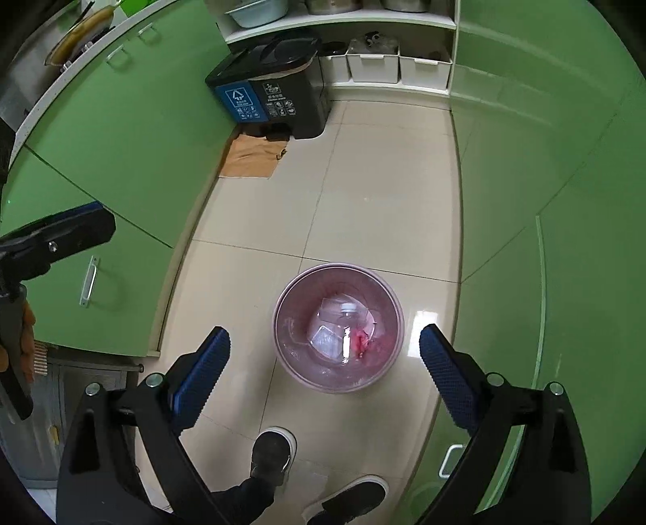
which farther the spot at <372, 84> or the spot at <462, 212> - The spot at <372, 84>
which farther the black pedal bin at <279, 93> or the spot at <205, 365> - The black pedal bin at <279, 93>
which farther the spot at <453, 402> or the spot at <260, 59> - The spot at <260, 59>
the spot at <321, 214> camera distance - 30.7 inches
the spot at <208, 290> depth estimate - 30.7 inches
